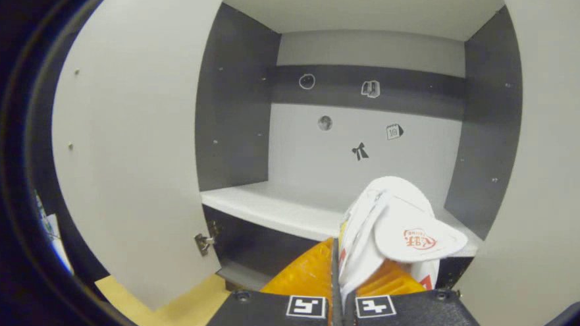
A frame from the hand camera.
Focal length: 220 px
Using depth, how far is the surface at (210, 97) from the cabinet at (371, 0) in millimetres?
About 363 mm

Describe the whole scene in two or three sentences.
A gripper with orange fingers is holding white items with some red markings in front of an open, empty-looking cabinet. The cabinet has light doors and dark side panels, and a few small stickers or drawings are on its back.

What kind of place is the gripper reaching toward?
It is reaching toward the inside of an open cabinet with a white shelf.

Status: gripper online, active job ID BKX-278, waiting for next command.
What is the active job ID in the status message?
BKX-278

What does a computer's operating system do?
It manages the computer's hardware and lets other programs run on it.

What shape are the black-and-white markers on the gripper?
Square

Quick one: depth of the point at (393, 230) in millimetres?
About 111 mm

